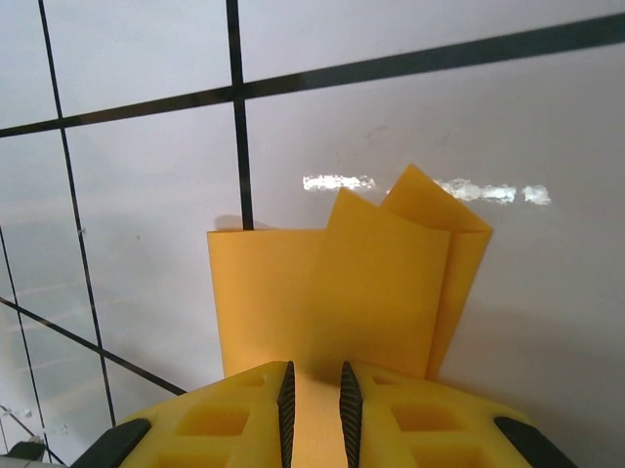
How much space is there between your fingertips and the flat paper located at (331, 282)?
about 2.5 centimetres
